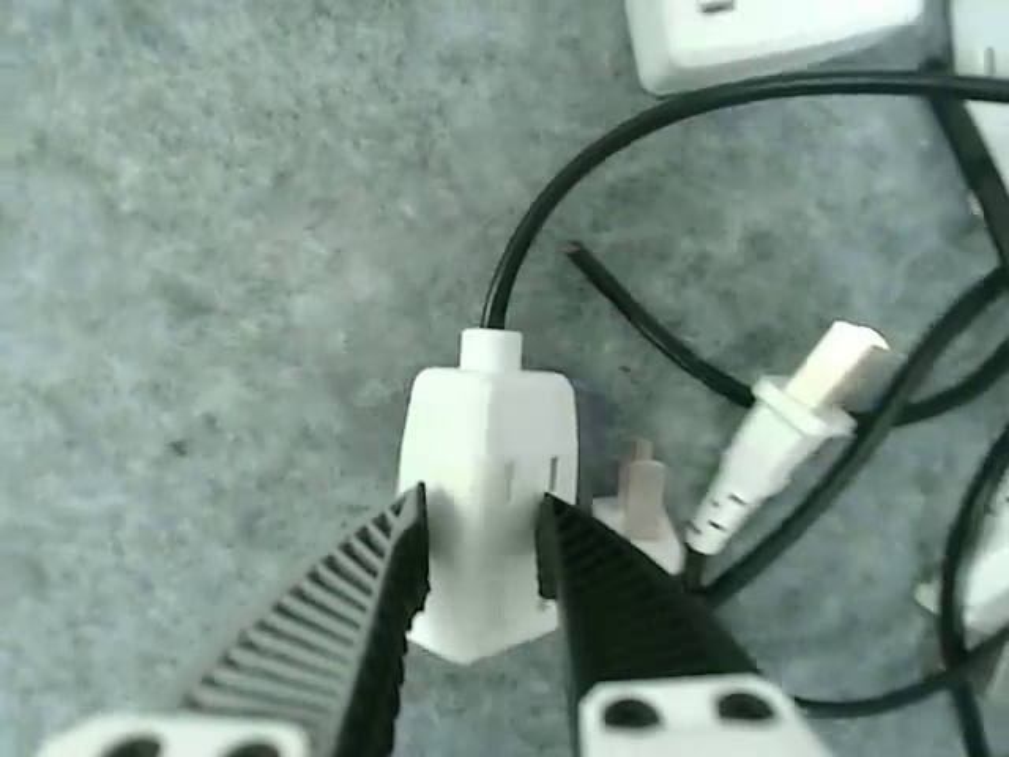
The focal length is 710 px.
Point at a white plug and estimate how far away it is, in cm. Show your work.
Position in the image: (492, 426)
Endpoints: (474, 659), (498, 332)
Span in pixels = √((498 - 474)² + (659 - 332)²) = 328 px
True span ≈ 5.4 cm
Distance from the camera = focal length × true span / span in pixels = 710 × 5.4 / 328 = 11.7 cm
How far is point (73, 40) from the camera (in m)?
0.122
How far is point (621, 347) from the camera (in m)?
0.138
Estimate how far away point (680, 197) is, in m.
0.137
